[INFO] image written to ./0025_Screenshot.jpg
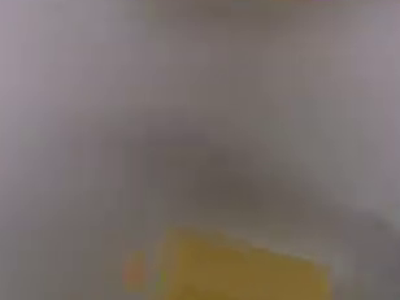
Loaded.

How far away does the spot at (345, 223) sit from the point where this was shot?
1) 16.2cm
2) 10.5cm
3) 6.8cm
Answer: 2
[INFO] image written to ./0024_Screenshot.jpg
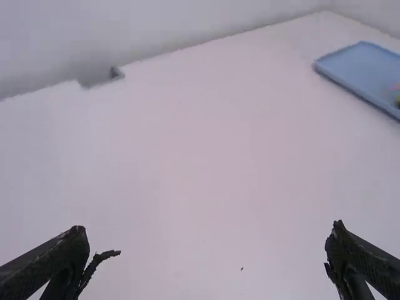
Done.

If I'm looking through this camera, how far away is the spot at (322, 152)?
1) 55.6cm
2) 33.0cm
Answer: 2
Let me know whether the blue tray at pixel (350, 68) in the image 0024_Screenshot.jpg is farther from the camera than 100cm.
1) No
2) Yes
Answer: 1
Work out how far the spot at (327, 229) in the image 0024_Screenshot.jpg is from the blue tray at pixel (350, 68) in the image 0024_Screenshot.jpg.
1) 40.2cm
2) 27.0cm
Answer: 1
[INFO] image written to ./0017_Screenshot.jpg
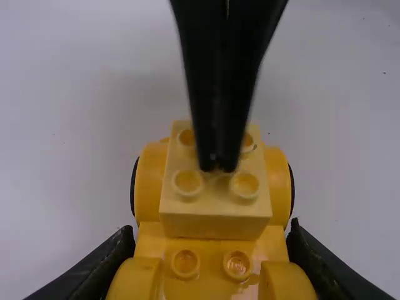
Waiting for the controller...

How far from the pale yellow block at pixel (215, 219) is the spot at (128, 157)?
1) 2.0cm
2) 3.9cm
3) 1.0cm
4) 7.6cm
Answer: 4
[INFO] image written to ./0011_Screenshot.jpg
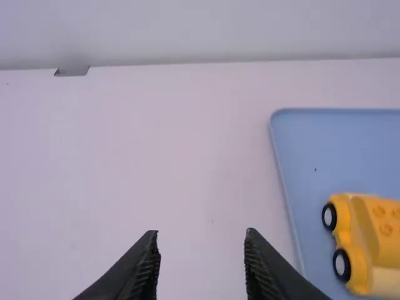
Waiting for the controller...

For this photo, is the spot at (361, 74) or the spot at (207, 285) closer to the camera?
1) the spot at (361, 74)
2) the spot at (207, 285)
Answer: 2
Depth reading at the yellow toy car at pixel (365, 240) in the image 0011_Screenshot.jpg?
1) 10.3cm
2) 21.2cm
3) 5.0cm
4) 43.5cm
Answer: 2
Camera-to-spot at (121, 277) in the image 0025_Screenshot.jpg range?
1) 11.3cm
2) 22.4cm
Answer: 1
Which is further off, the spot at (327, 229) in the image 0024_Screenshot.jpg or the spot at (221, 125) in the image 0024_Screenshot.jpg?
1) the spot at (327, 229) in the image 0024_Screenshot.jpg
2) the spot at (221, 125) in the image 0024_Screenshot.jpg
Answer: 2
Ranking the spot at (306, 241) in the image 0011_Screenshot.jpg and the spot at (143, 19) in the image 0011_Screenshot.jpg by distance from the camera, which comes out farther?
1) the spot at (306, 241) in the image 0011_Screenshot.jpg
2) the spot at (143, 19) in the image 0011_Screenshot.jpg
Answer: 2
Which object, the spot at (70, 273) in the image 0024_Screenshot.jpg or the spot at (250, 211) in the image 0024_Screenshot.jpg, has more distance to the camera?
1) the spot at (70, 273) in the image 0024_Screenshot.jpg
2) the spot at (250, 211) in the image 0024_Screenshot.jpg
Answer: 2
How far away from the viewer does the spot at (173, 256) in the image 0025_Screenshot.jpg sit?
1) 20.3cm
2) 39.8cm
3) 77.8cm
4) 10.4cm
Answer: 4
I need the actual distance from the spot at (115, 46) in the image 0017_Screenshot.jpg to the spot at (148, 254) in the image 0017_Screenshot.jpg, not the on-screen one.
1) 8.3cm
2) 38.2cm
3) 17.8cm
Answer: 3
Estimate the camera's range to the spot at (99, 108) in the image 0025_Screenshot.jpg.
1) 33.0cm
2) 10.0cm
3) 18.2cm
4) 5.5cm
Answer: 2
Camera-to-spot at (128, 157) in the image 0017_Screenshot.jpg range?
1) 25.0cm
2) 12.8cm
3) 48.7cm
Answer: 2
